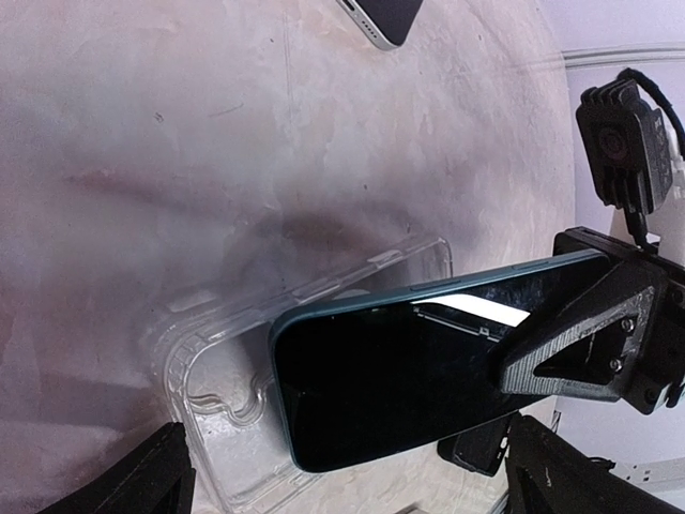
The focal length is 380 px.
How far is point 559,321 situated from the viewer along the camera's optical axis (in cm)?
12.8

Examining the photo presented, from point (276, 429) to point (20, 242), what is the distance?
105mm

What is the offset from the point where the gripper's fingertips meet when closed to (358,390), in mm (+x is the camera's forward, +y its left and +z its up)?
(24, -3, 7)

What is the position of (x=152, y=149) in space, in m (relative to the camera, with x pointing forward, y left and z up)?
(0.092, 0.053, 0.030)

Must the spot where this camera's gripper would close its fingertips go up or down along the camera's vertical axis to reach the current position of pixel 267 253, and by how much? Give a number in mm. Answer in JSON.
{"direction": "up", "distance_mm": 52}

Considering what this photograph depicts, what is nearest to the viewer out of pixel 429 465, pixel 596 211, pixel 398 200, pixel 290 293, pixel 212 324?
pixel 212 324

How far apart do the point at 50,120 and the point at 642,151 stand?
0.192 meters

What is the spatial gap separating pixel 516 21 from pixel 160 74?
415mm

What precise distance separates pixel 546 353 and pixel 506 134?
226 millimetres

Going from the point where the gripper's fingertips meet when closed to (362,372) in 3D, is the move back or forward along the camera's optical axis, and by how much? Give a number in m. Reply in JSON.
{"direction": "forward", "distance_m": 0.023}

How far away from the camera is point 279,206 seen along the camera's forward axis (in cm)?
12.6

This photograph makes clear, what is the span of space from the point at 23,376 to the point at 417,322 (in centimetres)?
11.6

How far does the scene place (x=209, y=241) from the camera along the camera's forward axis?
0.352ft

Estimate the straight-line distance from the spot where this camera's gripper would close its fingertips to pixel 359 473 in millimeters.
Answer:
91

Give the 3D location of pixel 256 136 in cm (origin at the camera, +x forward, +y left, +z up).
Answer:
(11.7, 2.8, 4.0)

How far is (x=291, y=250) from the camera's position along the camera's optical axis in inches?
5.15

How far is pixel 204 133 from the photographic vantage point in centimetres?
10.4

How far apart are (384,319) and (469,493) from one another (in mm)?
284

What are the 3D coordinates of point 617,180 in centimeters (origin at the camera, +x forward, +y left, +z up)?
(12.9, -11.6, 3.3)

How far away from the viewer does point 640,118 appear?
105 mm

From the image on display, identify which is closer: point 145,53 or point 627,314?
point 145,53

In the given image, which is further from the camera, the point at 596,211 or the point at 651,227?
the point at 596,211

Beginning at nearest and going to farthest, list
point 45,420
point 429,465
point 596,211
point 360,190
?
point 45,420, point 360,190, point 429,465, point 596,211

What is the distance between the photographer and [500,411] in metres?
0.144

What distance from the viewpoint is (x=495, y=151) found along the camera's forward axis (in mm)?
271

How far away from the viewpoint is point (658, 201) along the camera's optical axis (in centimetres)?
11.7

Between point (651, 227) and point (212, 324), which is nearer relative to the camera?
point (212, 324)
